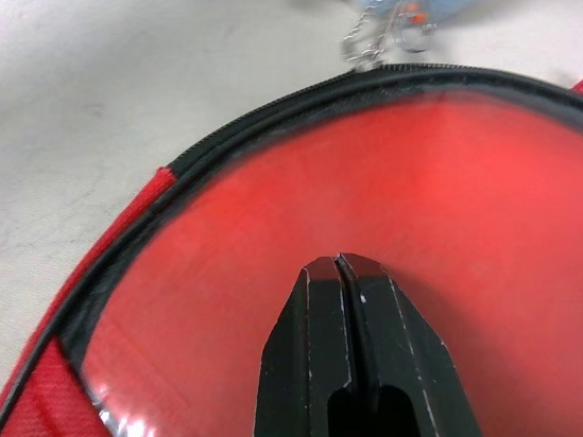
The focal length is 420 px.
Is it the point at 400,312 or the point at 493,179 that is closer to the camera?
the point at 400,312

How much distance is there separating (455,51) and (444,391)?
11.8 centimetres

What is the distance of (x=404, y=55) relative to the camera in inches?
5.48

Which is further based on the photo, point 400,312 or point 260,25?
point 260,25

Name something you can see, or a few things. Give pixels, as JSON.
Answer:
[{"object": "small metal chain", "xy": [383, 30]}]

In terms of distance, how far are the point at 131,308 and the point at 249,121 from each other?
0.197 feet

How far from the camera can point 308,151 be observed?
0.384ft

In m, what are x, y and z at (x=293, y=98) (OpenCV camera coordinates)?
(0.001, -0.036, 0.124)

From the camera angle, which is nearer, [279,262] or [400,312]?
[400,312]

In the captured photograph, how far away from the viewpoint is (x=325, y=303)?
0.074 m

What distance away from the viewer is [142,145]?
0.462ft

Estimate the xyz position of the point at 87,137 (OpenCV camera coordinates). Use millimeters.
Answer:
(-71, -28, 145)

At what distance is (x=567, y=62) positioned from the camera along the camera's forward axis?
138mm

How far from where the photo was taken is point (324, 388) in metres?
0.060

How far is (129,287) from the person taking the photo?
0.104 meters

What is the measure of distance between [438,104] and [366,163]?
29 millimetres

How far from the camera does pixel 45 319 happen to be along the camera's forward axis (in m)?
0.101

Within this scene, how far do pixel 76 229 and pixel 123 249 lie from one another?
3.0cm
